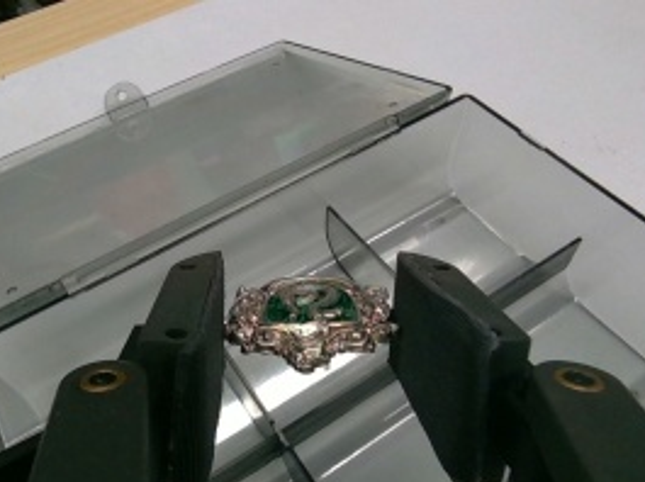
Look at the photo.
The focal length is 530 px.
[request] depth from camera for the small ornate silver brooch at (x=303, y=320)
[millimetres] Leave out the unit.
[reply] 95
